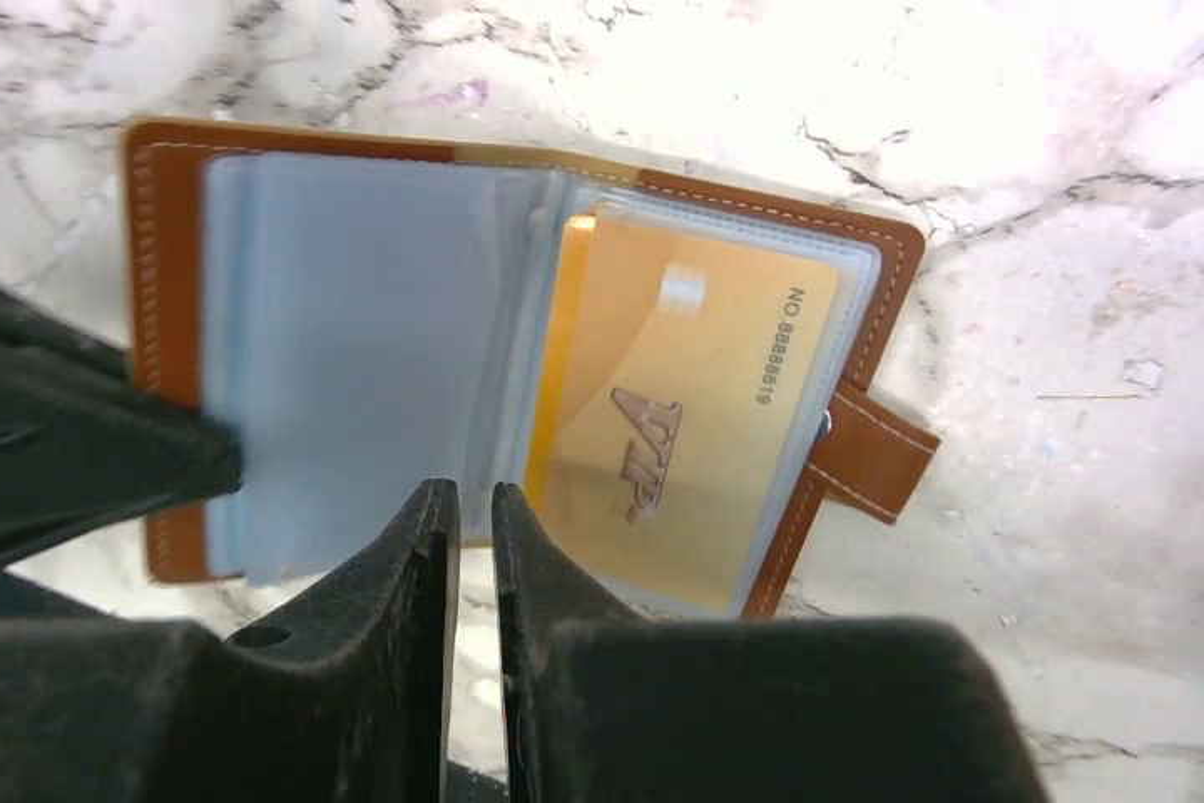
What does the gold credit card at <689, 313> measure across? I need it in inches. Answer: Roughly 2 inches.
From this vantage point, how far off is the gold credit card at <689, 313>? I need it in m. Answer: It's about 0.14 meters away.
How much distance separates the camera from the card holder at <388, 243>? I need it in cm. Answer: About 13 centimeters.
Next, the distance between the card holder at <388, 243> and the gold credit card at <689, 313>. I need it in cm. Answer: Around 6 centimeters.
